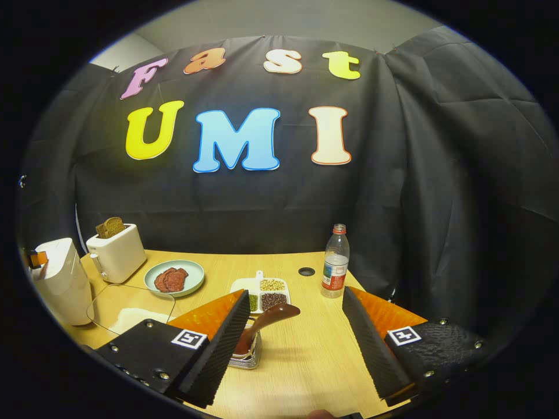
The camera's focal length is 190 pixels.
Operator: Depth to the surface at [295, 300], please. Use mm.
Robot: 433 millimeters.
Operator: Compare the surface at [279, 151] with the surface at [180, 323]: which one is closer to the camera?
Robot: The surface at [180, 323].
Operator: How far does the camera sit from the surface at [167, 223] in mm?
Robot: 696 millimeters.
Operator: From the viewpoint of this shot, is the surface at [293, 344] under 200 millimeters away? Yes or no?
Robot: No.
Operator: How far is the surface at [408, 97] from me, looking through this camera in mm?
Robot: 520 millimeters.
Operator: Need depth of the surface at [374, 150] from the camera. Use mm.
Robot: 660 millimeters.
